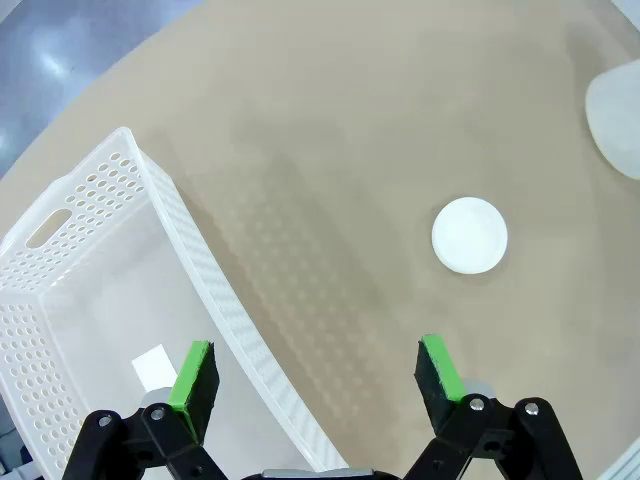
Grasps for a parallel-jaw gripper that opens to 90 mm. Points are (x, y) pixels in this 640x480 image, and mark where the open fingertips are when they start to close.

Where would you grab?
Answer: [[418, 223], [516, 245]]

